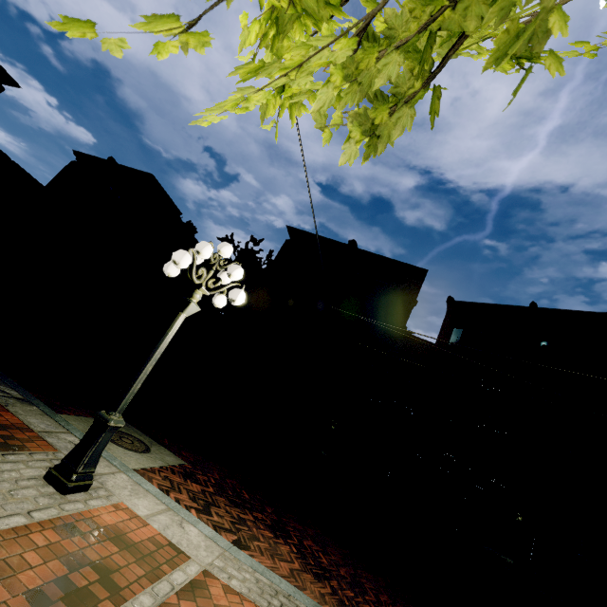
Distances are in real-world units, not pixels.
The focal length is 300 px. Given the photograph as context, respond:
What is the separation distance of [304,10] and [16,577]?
156 inches

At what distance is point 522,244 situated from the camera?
261 ft

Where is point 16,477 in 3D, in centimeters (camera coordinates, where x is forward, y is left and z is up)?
(329, 311, -189)

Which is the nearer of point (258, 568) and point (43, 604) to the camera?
point (43, 604)

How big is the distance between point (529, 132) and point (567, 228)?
88.4ft

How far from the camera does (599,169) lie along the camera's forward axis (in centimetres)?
7150

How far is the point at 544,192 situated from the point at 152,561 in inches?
4036

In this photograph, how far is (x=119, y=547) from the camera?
3.12 metres

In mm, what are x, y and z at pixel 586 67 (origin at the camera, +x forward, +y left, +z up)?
(71625, -66813, 55621)

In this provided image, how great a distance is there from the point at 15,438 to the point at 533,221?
10066cm

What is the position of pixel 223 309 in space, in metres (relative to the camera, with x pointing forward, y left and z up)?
(18.17, 4.80, -0.37)

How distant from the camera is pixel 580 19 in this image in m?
70.6

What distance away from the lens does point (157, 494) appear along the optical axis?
14.8 ft

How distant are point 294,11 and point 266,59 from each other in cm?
32

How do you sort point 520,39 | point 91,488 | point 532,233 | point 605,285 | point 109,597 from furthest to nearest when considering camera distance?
point 532,233, point 605,285, point 91,488, point 109,597, point 520,39

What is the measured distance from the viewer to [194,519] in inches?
173

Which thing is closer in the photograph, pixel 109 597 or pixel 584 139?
pixel 109 597

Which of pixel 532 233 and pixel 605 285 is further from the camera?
pixel 532 233

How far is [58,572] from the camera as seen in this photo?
2486 millimetres

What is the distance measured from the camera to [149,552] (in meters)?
3.28

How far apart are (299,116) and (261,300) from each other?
17.9 m

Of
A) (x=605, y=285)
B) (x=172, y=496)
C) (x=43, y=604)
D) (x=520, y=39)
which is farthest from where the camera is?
(x=605, y=285)

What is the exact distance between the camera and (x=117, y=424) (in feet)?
12.5
